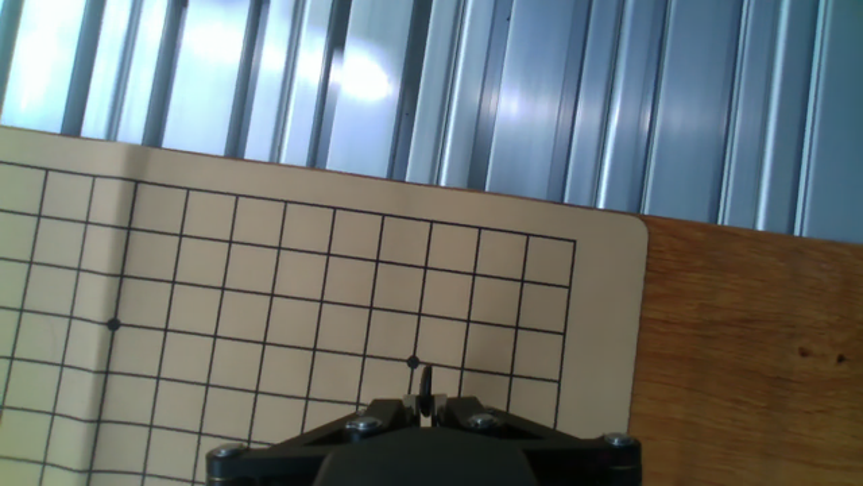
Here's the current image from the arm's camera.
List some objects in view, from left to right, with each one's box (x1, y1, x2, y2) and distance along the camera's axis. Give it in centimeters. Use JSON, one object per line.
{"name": "beige Go board", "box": [0, 128, 647, 485], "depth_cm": 29.1}
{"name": "corrugated metal panel", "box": [0, 0, 863, 242], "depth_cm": 31.0}

